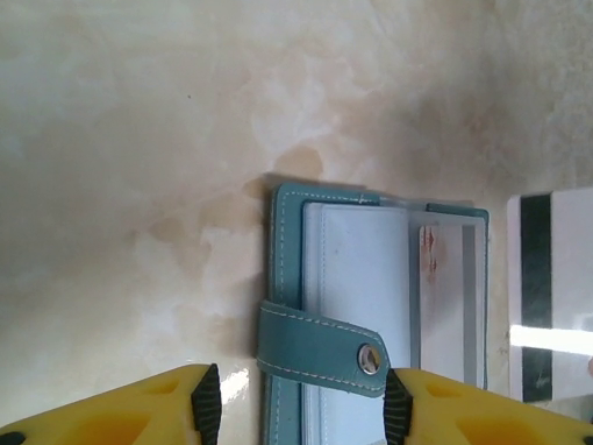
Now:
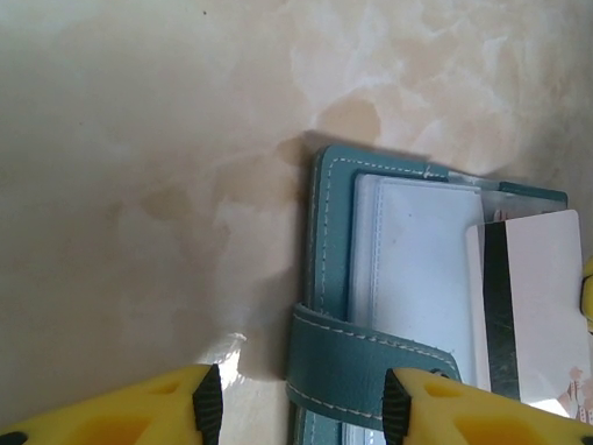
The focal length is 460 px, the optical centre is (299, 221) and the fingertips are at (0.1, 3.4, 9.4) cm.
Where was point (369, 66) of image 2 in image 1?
[312, 122]
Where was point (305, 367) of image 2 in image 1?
[269, 343]
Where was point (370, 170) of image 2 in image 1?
[315, 200]
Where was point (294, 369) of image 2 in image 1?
[262, 346]
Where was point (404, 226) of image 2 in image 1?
[343, 240]
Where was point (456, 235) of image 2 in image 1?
[387, 246]
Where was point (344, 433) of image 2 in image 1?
[303, 391]
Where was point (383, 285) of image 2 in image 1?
[328, 284]
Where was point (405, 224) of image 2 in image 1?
[344, 238]
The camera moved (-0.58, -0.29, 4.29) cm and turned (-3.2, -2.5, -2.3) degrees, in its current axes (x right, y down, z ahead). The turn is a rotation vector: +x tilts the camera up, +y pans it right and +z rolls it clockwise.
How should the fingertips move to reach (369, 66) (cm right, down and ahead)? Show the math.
Match in image 1: (312, 122)
Lens distortion: small
Without the rotation = (312, 122) rotated by (3.2, 2.5, 2.3) degrees = (337, 96)
Shift in x = 337 − 369 = -32 px
Pixels from centre = 337 − 299 = 38 px
Depth = (focal length × move right − pixels from centre × move ahead) / shift = (460 × (-0.58) − 38 × 4.29) / (-32) = (-266.8 − 163.02) / (-32) = -429.82 / (-32) = 13.4 cm
Right of the camera = (x − centre x) × depth / focal length = (369 − 299) × 13.4 / 460 = 2.0 cm
Down from the camera = (y − centre y) × depth / focal length = (66 − 221) × 13.4 / 460 = -4.5 cm
Offset = (right, down, depth) − fingertips = (2.0, -4.5, 13.4) − (0.1, 3.4, 9.4) = (1.9, -7.9, 4.0) cm
Would the fingertips close on that exact spot? no
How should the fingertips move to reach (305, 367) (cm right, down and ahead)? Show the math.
Match in image 1: (269, 343)
Lens distortion: small
Without the rotation = (269, 343) rotated by (3.2, 2.5, 2.3) degrees = (285, 315)
Shift in y = 315 − 367 = -52 px
Pixels from centre = 315 − 221 = 94 px
Depth = (focal length × move down − pixels from centre × move ahead) / shift = (460 × (-0.29) − 94 × 4.29) / (-52) = (-133.4 − 403.26) / (-52) = -536.66 / (-52) = 10.3 cm
Right of the camera = (x − centre x) × depth / focal length = (305 − 299) × 10.3 / 460 = 0.1 cm
Down from the camera = (y − centre y) × depth / focal length = (367 − 221) × 10.3 / 460 = 3.3 cm
Offset = (right, down, depth) − fingertips = (0.1, 3.3, 10.3) − (0.1, 3.4, 9.4) = (0.0, -0.1, 0.9) cm
Would the fingertips close on that exact spot? maybe
